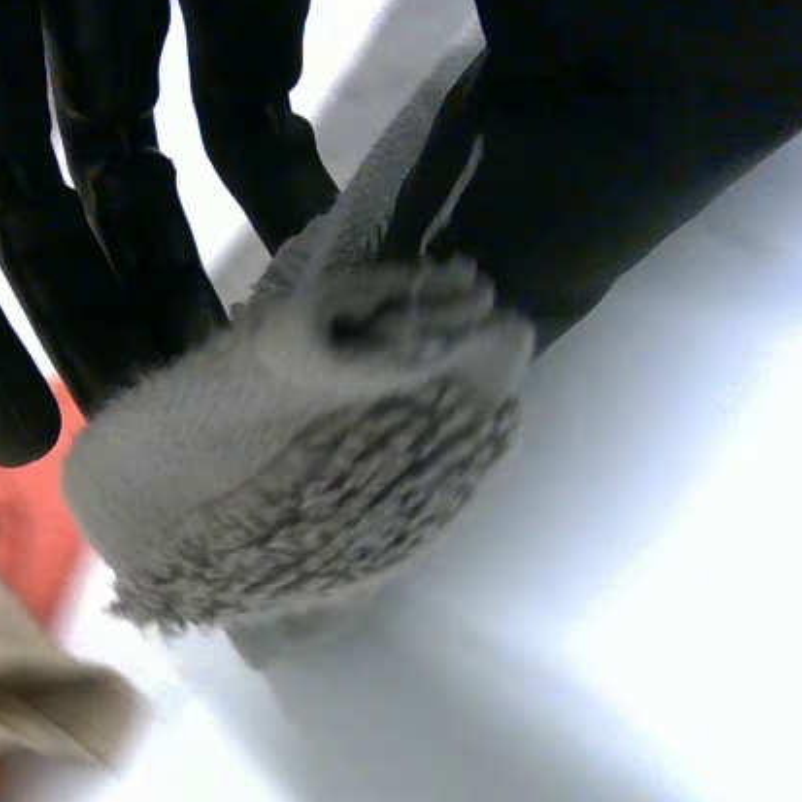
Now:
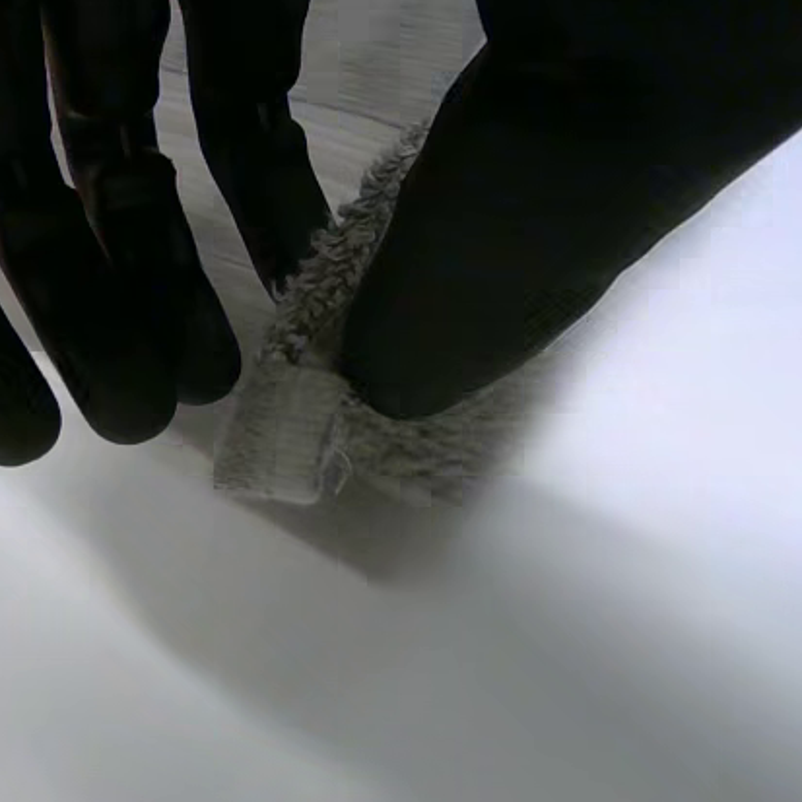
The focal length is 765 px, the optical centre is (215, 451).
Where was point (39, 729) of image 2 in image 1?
out of view
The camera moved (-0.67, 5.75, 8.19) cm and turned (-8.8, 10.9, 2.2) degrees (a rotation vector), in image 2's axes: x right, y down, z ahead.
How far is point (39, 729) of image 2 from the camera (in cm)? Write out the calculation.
In image 1: out of view, so can't triangulate
Depth ≈ 19.8 cm
